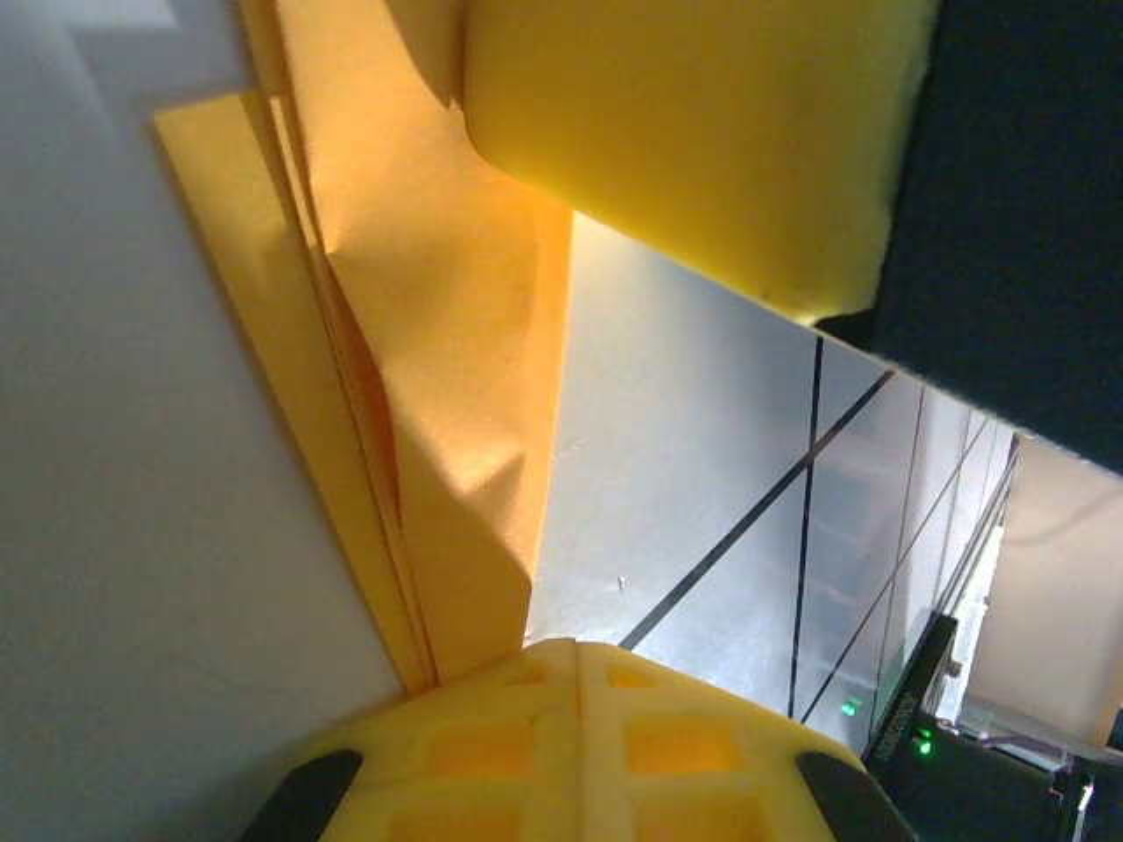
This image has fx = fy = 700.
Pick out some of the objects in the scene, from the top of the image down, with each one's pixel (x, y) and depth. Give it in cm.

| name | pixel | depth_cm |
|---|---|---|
| yellow sponge | [757, 144] | 4.6 |
| orange folded paper | [400, 299] | 6.2 |

